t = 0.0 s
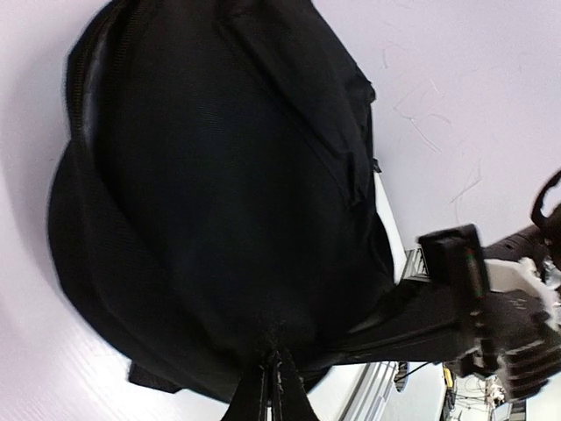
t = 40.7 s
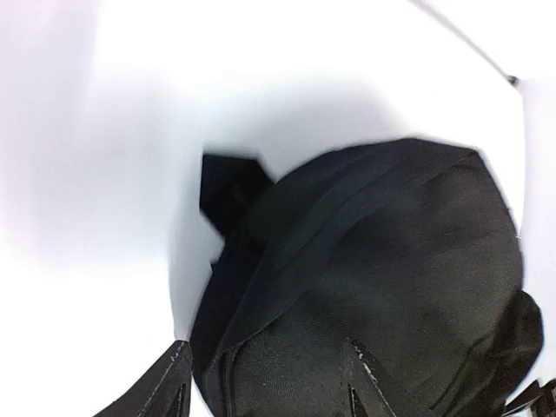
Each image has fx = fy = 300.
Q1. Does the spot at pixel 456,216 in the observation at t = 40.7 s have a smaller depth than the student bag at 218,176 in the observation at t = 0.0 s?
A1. yes

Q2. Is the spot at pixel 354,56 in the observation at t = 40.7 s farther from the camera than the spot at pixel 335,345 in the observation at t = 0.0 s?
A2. yes

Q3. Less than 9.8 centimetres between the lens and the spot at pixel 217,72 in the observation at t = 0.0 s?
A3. no

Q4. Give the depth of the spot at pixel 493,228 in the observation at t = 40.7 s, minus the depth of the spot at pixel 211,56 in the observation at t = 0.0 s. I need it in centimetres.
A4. -5.7 centimetres

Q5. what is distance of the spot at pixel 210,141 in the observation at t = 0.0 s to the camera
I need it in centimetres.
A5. 22.2 centimetres

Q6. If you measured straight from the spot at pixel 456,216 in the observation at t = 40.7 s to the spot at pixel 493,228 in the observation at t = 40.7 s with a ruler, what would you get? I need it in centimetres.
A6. 4.4 centimetres

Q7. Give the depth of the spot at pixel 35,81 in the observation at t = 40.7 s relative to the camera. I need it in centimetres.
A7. 12.7 centimetres

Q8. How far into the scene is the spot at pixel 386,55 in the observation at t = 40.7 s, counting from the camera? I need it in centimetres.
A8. 25.7 centimetres

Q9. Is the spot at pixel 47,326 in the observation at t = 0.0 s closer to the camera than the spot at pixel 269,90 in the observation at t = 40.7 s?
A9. yes

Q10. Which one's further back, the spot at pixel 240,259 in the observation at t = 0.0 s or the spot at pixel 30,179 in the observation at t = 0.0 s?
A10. the spot at pixel 240,259 in the observation at t = 0.0 s

